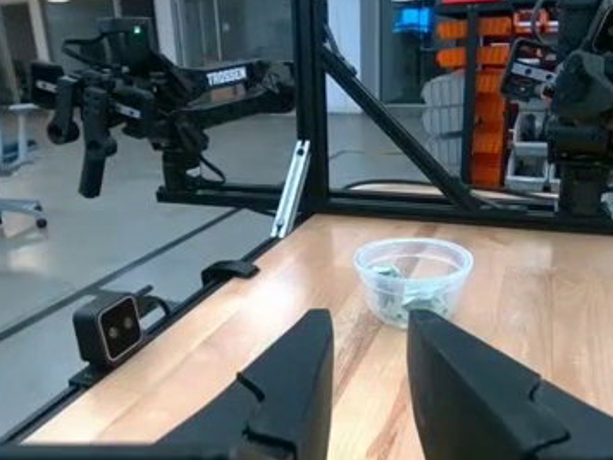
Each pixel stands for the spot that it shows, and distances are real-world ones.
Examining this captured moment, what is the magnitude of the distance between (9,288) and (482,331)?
2948 mm

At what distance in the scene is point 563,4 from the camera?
567 millimetres

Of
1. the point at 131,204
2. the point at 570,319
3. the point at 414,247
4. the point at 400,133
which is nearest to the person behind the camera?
the point at 570,319

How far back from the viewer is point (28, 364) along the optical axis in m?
2.137

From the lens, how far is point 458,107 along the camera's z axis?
98.47 inches

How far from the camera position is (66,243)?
3485mm

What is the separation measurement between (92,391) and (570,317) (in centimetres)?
40.4

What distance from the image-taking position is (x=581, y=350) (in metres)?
0.434

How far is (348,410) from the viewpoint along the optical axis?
0.379 m

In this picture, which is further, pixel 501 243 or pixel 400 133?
pixel 400 133

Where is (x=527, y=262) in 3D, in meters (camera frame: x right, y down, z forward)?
(0.246, 0.036, 0.610)

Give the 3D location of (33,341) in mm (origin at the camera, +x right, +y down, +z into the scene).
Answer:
(-1132, 466, 2301)

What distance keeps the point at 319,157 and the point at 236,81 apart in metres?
0.311

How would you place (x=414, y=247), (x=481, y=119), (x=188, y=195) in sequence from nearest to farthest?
(x=414, y=247) < (x=188, y=195) < (x=481, y=119)

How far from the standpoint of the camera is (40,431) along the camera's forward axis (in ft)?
1.224

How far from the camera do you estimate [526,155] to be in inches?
87.04

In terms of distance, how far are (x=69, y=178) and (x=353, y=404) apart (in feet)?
17.468

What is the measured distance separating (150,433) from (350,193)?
0.542 m

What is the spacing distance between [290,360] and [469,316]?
45.0 centimetres

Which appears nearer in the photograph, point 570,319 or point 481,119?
point 570,319

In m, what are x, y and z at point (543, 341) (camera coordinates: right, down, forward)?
(0.195, 0.092, 0.451)

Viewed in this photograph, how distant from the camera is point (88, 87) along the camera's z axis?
738 mm

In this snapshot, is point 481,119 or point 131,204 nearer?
point 481,119
